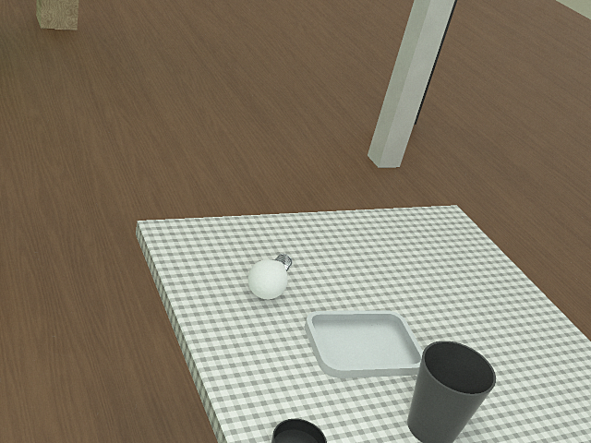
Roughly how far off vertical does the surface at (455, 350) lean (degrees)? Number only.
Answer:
8
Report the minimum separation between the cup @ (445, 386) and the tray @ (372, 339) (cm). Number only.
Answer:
5.6
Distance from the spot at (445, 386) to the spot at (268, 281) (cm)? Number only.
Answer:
30.8
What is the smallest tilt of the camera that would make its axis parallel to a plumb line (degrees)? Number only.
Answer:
58
